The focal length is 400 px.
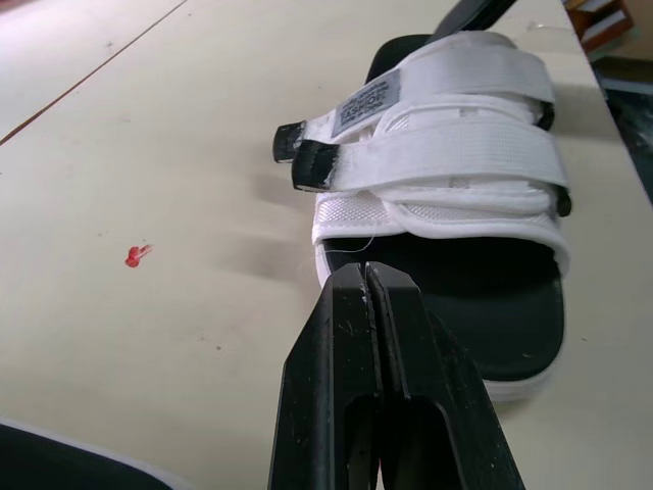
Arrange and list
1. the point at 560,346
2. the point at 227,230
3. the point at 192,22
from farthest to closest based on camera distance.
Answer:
the point at 192,22, the point at 227,230, the point at 560,346

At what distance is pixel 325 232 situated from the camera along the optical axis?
0.513 feet

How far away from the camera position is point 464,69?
0.533 feet

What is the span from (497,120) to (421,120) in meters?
0.027

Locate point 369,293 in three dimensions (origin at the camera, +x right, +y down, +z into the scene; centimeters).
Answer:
(0.8, 0.9, 7.6)

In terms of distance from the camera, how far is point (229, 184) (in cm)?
20.7

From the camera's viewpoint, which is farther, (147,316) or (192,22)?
(192,22)

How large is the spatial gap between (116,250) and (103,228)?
0.058ft

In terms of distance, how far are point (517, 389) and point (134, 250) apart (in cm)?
16.1

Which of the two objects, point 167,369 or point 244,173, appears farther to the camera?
point 244,173

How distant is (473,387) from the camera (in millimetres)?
61

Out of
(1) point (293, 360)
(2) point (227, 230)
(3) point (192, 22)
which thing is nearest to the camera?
(1) point (293, 360)

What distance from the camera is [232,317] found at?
15.4 cm

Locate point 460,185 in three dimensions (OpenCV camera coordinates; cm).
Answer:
(4.5, -2.1, 13.7)

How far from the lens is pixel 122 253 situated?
17.4 cm

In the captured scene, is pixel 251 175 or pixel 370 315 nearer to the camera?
pixel 370 315

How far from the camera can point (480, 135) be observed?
0.142 metres

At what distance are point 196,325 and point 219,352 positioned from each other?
0.016m

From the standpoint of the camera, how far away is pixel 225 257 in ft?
0.571

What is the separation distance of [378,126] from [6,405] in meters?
0.163

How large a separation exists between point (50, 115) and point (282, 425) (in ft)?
0.925

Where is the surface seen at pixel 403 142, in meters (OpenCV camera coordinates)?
(0.027, -0.038, 0.147)

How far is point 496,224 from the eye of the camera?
133 mm
